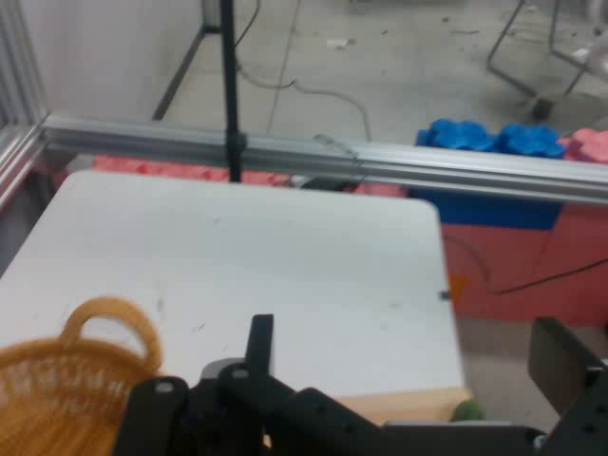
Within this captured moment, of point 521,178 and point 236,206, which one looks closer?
point 236,206

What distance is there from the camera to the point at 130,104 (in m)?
1.76

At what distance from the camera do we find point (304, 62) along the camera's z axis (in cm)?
298.5

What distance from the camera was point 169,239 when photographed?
797 millimetres

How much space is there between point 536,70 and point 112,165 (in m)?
2.52

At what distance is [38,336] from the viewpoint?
66.5 cm

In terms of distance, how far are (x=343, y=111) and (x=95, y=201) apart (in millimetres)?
1945

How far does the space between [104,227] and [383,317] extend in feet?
1.33

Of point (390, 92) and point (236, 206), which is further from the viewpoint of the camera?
point (390, 92)

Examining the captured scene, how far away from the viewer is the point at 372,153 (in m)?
1.00

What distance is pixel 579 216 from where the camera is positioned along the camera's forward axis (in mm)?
1388

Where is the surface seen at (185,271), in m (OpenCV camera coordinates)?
(-0.156, 0.057, 0.755)

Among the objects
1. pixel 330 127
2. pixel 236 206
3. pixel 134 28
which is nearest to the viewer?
pixel 236 206

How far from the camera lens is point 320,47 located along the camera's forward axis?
311.8 centimetres

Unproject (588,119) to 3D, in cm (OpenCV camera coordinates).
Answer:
(131.0, -50.1, 267.6)

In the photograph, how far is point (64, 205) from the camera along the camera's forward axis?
83.7 centimetres

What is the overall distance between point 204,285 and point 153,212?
16.6 cm
